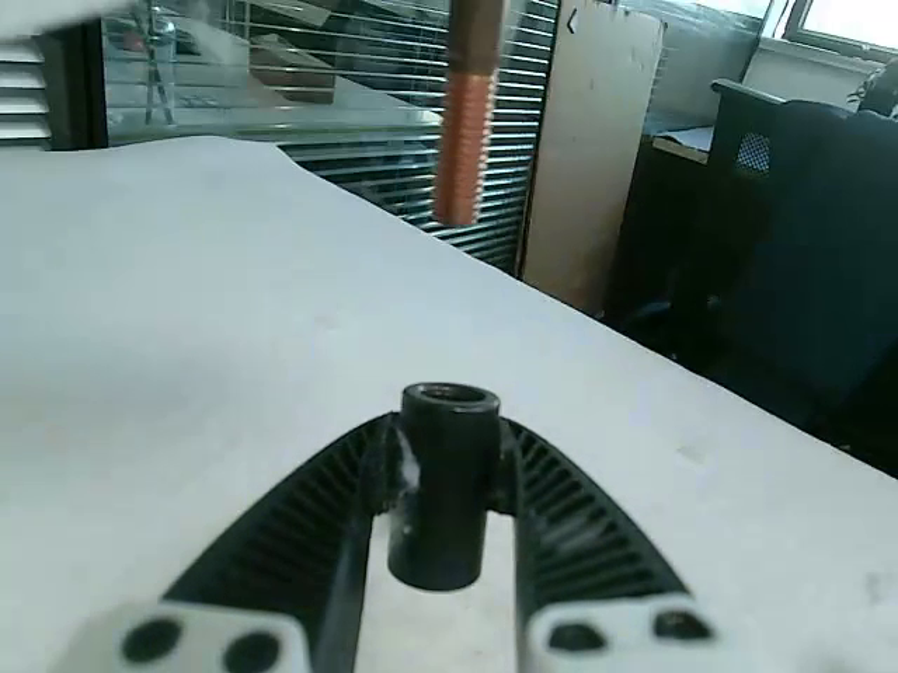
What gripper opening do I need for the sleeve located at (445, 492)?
19 millimeters
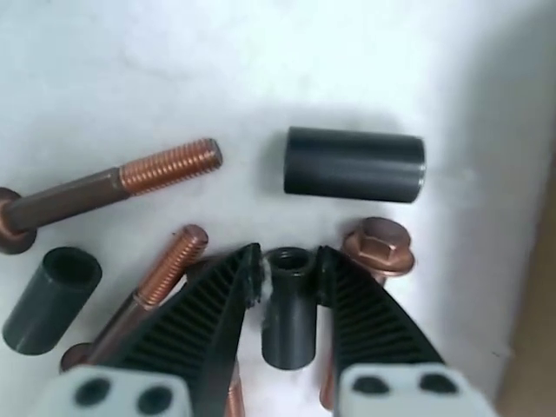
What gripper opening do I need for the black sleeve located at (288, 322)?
17 millimeters
